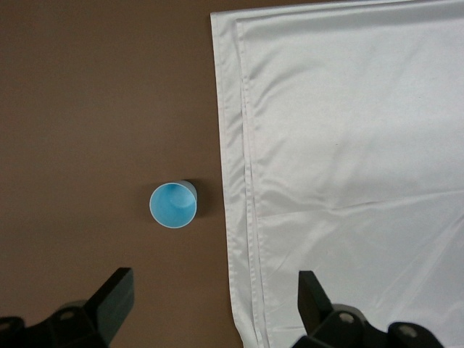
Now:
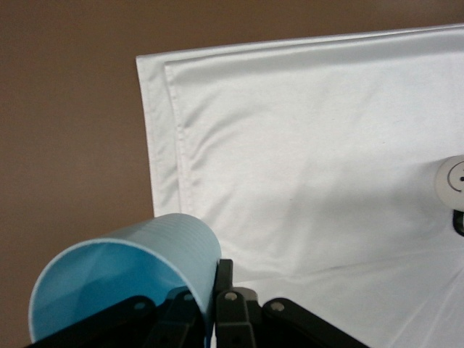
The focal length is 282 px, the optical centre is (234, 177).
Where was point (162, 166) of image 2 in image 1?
[229, 113]
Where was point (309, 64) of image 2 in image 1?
[361, 24]
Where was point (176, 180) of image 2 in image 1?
[241, 125]
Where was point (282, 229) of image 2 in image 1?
[328, 169]
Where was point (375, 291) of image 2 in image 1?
[401, 223]
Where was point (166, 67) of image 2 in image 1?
[237, 24]
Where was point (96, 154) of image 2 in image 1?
[171, 100]
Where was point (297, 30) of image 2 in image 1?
out of view
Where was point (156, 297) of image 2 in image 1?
moved
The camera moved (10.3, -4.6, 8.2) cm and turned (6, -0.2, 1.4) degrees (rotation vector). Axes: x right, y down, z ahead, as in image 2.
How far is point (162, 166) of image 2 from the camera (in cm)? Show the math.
Same point in image 1: (229, 113)
Lens distortion: small
With the camera's turn undone = (229, 113) rotated by (-6, 0.2, -1.4) degrees = (229, 144)
Parallax in x = 229 − 162 = 67 px
Pixels from centre = 229 − 234 = -5 px
Depth = (focal length × move right − pixels from centre × move ahead) ÷ parallax = (282 × 10.3 − (-5) × 8.2) ÷ 67 = (2904.6 − (-41)) ÷ 67 = 2945.6 ÷ 67 = 44.0 cm
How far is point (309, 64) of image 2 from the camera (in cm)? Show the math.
Same point in image 1: (361, 24)
Lens distortion: small
With the camera's turn undone = (361, 24) rotated by (-6, 0.2, -1.4) degrees = (353, 57)
Parallax in x = 353 − 309 = 44 px
Pixels from centre = 353 − 234 = 119 px
Depth = (focal length × move right − pixels from centre × move ahead) ÷ parallax = (282 × 10.3 − 119 × 8.2) ÷ 44 = (2904.6 − 975.8) ÷ 44 = 1928.8 ÷ 44 = 43.8 cm
